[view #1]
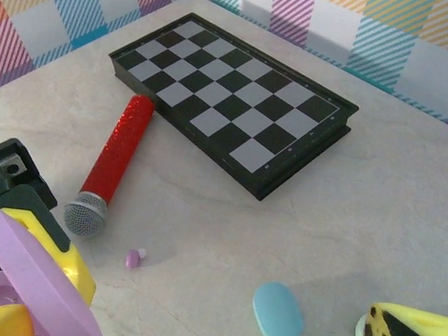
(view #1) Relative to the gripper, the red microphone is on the left.
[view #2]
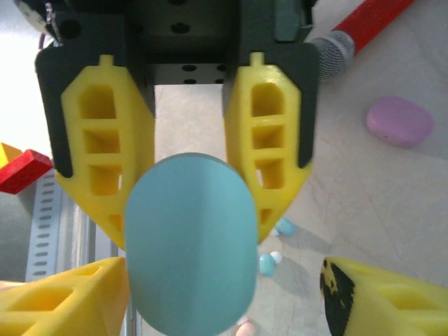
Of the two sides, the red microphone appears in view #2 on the right.
